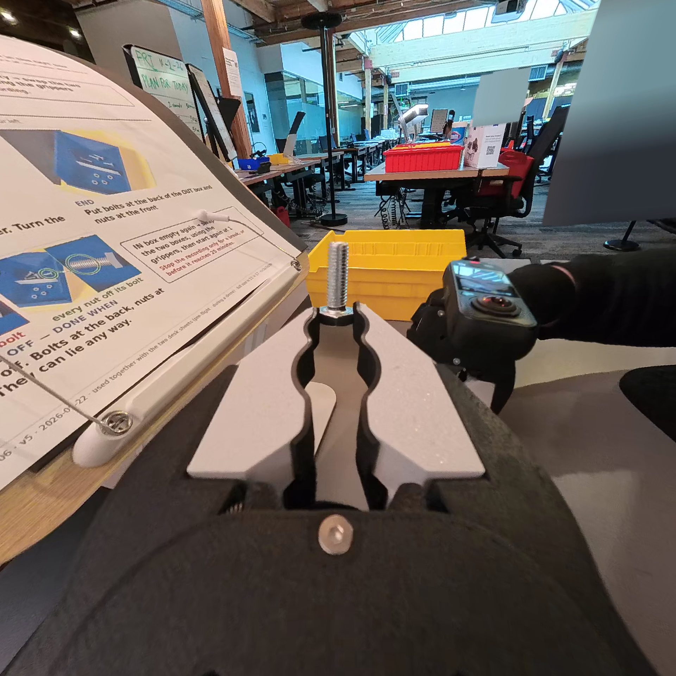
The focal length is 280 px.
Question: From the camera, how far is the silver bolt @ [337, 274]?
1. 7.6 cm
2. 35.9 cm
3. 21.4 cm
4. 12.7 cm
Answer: 4

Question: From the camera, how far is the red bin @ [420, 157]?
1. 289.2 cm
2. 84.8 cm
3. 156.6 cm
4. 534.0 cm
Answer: 3

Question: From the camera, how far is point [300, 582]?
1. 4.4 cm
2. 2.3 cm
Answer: 1

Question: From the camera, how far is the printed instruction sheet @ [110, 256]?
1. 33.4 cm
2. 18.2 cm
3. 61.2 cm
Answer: 2

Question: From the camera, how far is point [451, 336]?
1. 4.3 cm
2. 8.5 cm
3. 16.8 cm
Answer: 3

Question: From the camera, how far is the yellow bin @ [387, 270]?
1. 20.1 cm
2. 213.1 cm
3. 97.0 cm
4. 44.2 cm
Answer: 4

